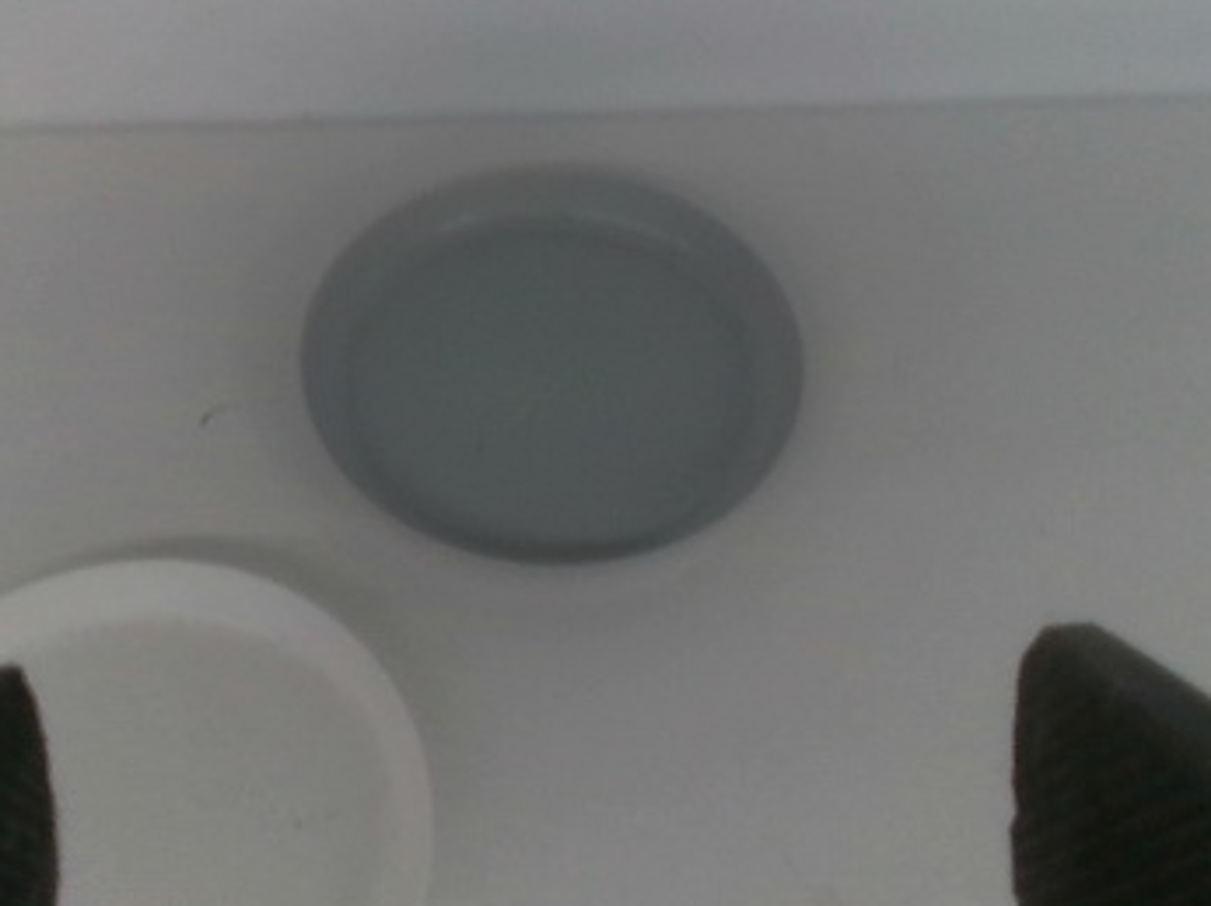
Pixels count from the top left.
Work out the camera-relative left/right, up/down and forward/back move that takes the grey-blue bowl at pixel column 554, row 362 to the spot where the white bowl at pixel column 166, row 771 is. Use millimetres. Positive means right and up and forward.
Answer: [-127, -129, -101]
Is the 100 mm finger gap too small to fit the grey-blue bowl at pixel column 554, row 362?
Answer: Yes.
